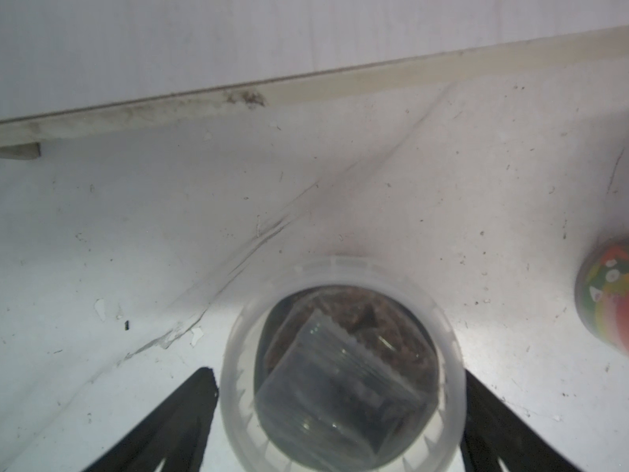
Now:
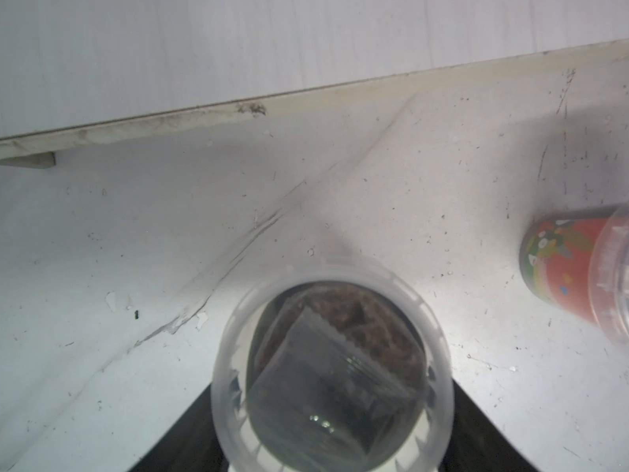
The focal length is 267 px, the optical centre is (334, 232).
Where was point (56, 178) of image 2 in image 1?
[41, 171]
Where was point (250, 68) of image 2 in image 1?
[242, 41]
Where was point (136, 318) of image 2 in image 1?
[127, 329]
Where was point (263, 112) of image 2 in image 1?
[260, 102]
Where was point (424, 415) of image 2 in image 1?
moved
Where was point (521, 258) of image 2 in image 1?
[578, 288]
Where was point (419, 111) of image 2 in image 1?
[460, 102]
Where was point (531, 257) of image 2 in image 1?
[594, 291]
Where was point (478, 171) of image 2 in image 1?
[530, 179]
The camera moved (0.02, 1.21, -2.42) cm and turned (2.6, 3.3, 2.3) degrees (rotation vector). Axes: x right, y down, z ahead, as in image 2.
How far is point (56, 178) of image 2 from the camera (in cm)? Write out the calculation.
Same point in image 1: (41, 171)
Lens distortion: small
With the camera's turn undone = (41, 171) rotated by (-2.6, -3.3, -2.3) degrees = (5, 193)
Shift in x = 5 - 56 = -51 px
Pixels from centre = 5 - 334 = -329 px
Depth = (focal length * move right - pixels from centre * move ahead) / shift = (267 * 0.02 - (-329) * (-2.42)) / (-51) = (5.34 - 796.18) / (-51) = -790.84 / (-51) = 15.5 cm
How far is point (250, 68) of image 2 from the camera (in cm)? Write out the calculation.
Same point in image 1: (242, 41)
Lens distortion: small, but non-square pixels can throw off triangulation
Depth ≈ 9.1 cm
